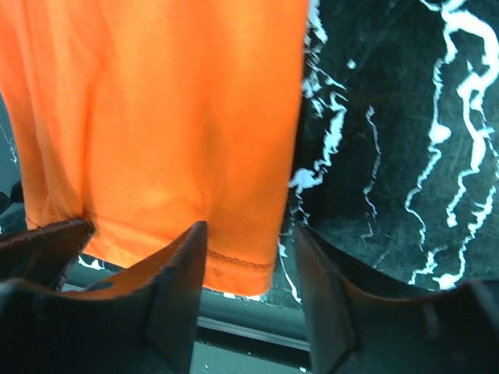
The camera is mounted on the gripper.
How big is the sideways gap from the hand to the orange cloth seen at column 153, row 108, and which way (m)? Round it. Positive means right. -0.05
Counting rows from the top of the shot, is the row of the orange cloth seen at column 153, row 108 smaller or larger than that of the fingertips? smaller
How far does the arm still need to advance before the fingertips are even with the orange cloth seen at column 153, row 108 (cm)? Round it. 4
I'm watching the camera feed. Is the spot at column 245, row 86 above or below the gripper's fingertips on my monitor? above
